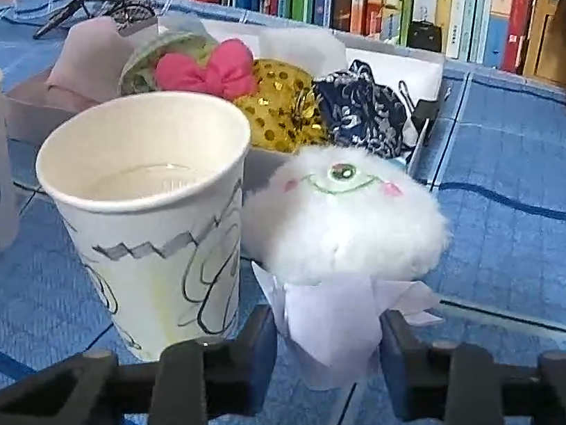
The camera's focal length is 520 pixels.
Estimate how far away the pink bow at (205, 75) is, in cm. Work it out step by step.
Actual span ≈ 6.0 cm
Opposite edges: (157, 86), (253, 65)
Span in pixels = √((253 - 157)² + (86 - 65)²) = 98 px
Depth = focal length × actual span / span in pixels = 520 × 6.0 / 98 = 31.8 cm
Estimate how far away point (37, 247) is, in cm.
24.7
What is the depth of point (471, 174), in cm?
33.0
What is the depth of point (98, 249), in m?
0.153
